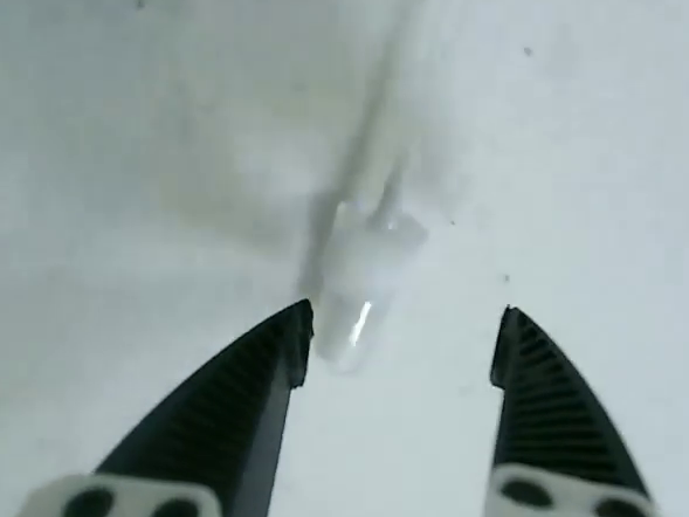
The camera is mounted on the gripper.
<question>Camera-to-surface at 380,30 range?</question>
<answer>approximately 12.9 cm</answer>
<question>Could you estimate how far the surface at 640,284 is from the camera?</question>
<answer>approximately 19.3 cm</answer>
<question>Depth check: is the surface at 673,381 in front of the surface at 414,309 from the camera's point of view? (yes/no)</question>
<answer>no</answer>
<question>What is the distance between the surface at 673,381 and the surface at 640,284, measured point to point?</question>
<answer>approximately 6.5 cm</answer>
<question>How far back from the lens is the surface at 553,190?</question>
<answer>approximately 16.3 cm</answer>
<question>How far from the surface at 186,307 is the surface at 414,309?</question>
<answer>approximately 7.0 cm</answer>
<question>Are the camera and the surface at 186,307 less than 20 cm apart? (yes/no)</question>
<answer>yes</answer>
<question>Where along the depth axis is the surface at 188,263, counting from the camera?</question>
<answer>approximately 14.5 cm</answer>
